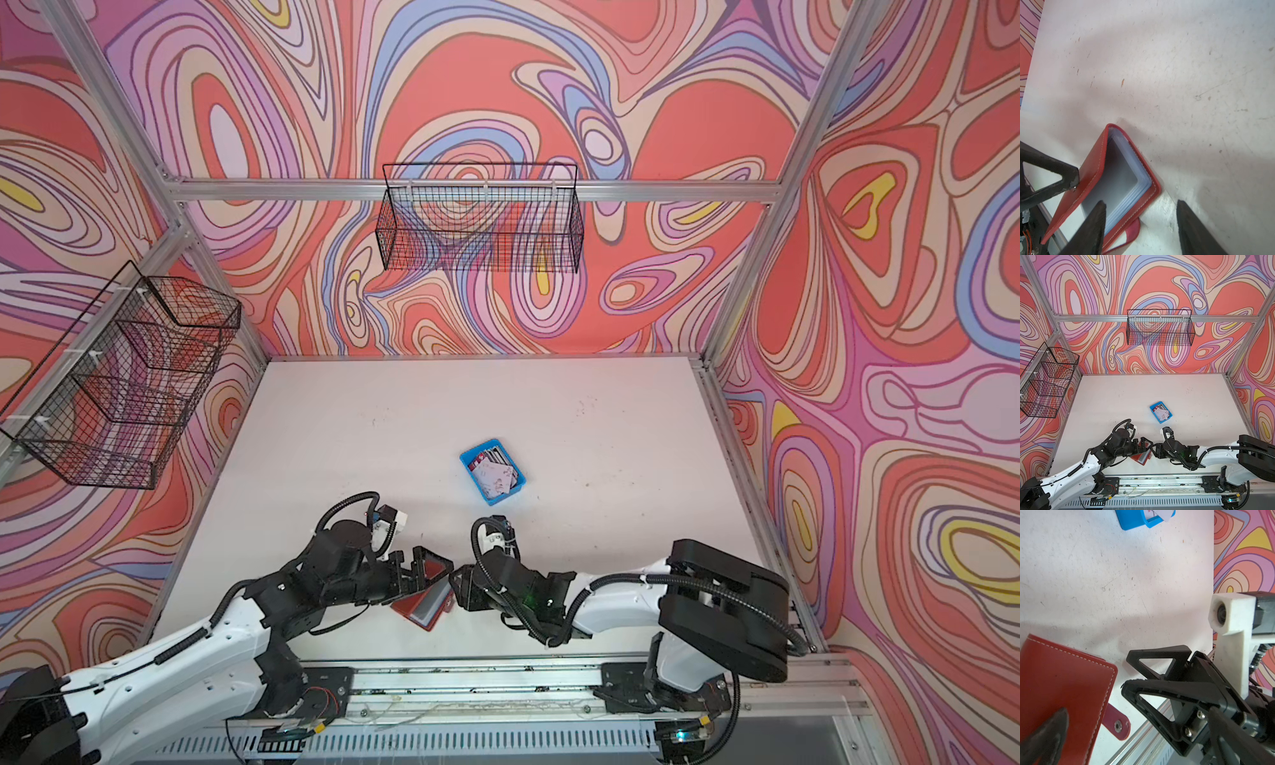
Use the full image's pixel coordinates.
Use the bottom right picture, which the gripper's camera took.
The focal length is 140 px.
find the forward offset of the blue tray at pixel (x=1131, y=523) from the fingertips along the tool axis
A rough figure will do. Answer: 0.14 metres.
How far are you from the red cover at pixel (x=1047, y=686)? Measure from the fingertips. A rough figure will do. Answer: 0.06 metres.
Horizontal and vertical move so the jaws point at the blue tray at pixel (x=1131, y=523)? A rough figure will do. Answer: Left by 0.01 metres; up by 0.12 metres.
